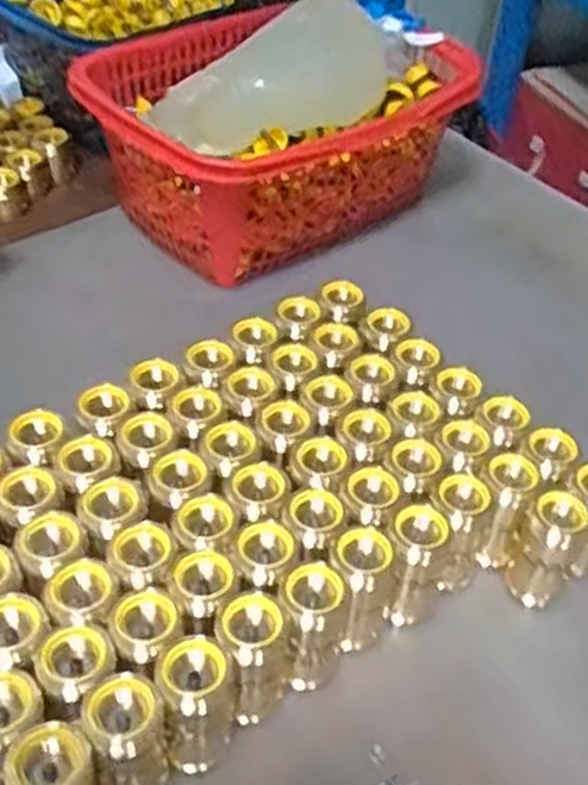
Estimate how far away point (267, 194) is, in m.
0.659
